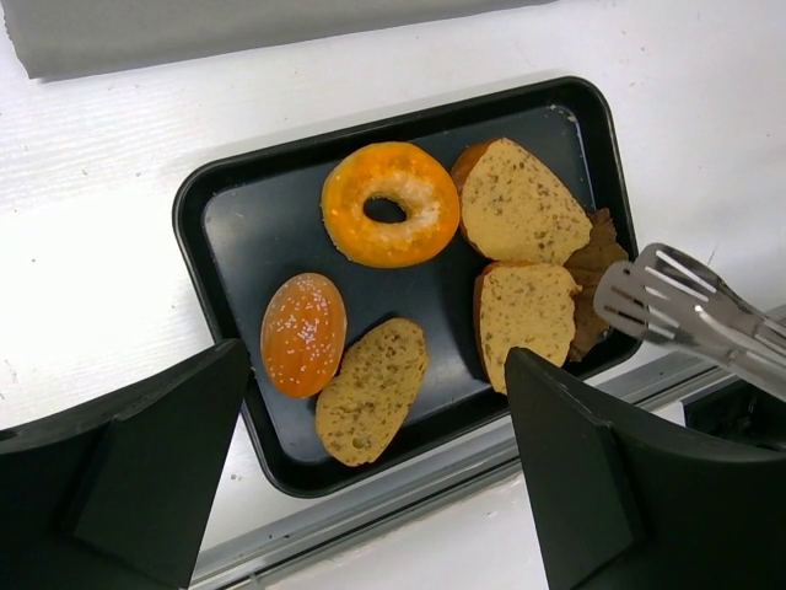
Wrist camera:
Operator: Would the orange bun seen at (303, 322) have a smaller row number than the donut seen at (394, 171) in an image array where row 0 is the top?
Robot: No.
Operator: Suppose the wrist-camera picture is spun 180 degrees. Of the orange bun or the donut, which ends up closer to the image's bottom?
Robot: The donut.
